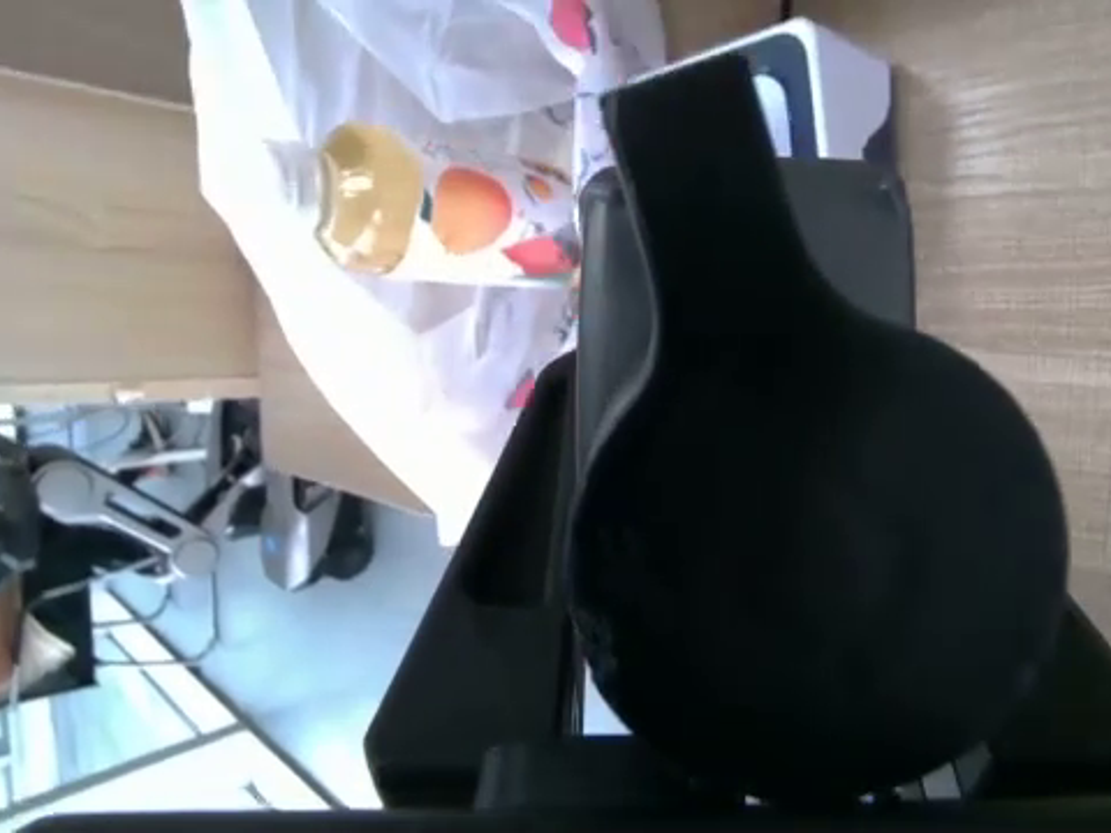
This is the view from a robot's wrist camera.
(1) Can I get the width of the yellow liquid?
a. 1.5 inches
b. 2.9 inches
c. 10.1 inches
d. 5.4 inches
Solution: a.
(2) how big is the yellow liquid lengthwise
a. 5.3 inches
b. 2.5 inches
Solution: b.
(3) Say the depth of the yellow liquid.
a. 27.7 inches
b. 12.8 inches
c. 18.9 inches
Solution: b.
